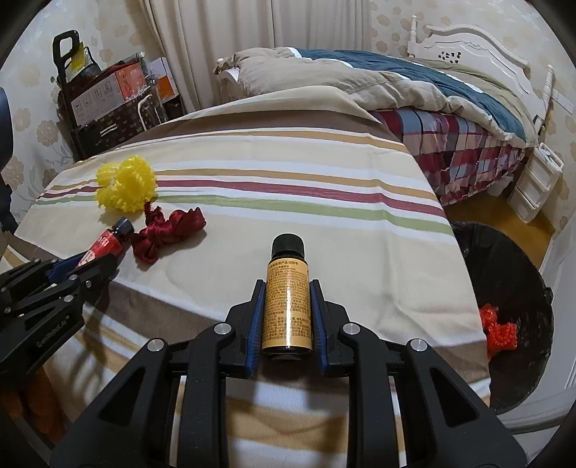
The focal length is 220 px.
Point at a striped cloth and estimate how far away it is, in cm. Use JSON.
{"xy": [288, 173], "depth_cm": 20.5}
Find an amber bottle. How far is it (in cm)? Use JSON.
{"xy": [287, 313], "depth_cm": 9.5}
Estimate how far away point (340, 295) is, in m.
0.125
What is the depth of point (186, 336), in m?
0.112
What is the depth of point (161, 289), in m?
0.133
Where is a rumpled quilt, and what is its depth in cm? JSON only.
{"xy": [360, 83], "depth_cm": 32.9}
